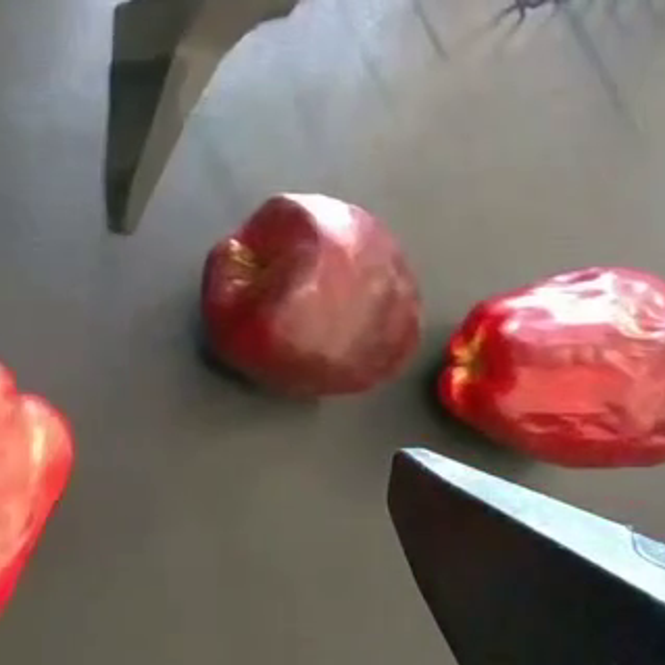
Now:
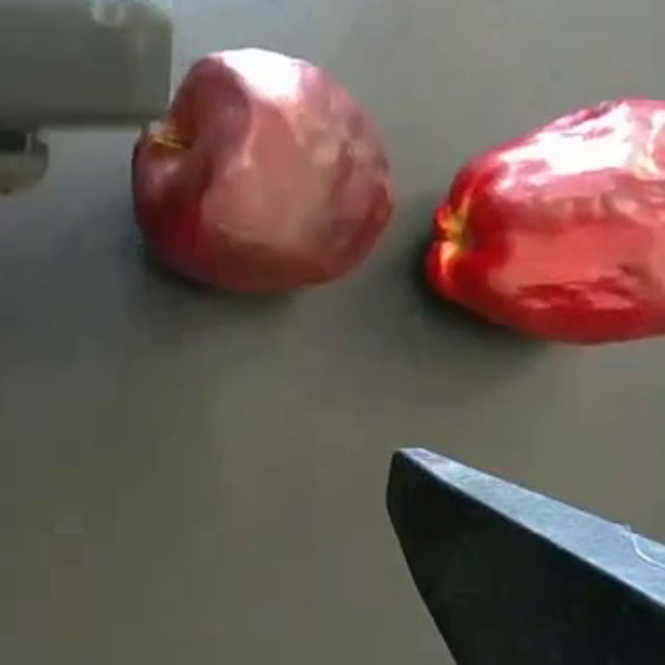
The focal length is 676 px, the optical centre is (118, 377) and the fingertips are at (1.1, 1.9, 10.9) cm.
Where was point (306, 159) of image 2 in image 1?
[361, 289]
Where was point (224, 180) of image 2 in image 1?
[293, 298]
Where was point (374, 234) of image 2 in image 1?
[404, 356]
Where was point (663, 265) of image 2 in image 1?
[640, 408]
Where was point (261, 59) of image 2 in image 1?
[328, 204]
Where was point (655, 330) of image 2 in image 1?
[632, 462]
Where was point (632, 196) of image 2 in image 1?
[618, 349]
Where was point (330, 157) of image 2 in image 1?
[379, 289]
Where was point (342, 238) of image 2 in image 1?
[382, 357]
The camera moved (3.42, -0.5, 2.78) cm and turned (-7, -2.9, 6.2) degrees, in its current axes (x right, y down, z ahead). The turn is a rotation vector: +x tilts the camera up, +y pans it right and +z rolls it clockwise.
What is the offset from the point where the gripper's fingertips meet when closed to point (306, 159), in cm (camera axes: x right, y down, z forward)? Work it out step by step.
In image 1: (361, 289)
Lens distortion: small
With the camera's turn undone = (361, 289) rotated by (7, 2.9, -6.2) degrees = (391, 172)
Shift in x = 391 - 306 = 85 px
Pixels from centre = 391 - 118 = 273 px
Depth = (focal length · move right - pixels from centre · move ahead) / shift = (676 · 3.42 - 273 · 2.78) / 85 = (2311.92 - 758.94) / 85 = 1552.98 / 85 = 18.3 cm
Right of the camera = (x - centre x) · depth / focal length = (306 - 118) · 18.3 / 676 = 5.1 cm
Down from the camera = (y - centre y) · depth / focal length = (159 - 377) · 18.3 / 676 = -5.9 cm
From the fingertips = (right, down, depth) - fingertips = (5.1, -5.9, 18.3) - (1.1, 1.9, 10.9) = (4.0, -7.8, 7.4) cm
Between the fingers? no
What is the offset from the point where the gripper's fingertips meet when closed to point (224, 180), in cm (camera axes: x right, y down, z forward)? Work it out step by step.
In image 1: (293, 298)
Lens distortion: small
With the camera's turn undone = (293, 298) rotated by (7, 2.9, -6.2) degrees = (320, 190)
Shift in x = 320 - 224 = 96 px
Pixels from centre = 320 - 118 = 202 px
Depth = (focal length · move right - pixels from centre · move ahead) / shift = (676 · 3.42 - 202 · 2.78) / 96 = (2311.92 - 561.56) / 96 = 1750.36 / 96 = 18.2 cm
Right of the camera = (x - centre x) · depth / focal length = (224 - 118) · 18.2 / 676 = 2.9 cm
Down from the camera = (y - centre y) · depth / focal length = (180 - 377) · 18.2 / 676 = -5.3 cm
From the fingertips = (right, down, depth) - fingertips = (2.9, -5.3, 18.2) - (1.1, 1.9, 10.9) = (1.8, -7.2, 7.3) cm
Between the fingers? no
